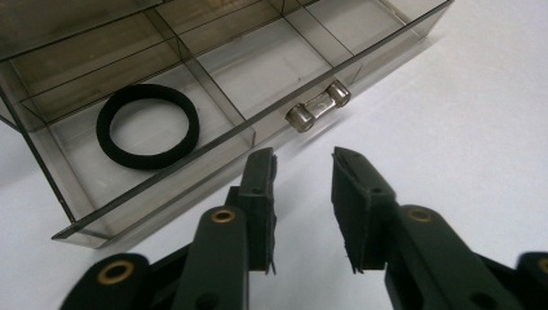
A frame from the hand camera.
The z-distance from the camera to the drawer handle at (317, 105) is 13.7 centimeters.
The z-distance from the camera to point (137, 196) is 9.9 centimeters.
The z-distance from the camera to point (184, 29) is 14.2 centimeters.
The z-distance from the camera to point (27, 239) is 11.4 centimeters.
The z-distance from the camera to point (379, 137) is 15.3 centimeters.
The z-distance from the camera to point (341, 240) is 12.7 centimeters.
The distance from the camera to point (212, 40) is 16.1 centimeters.
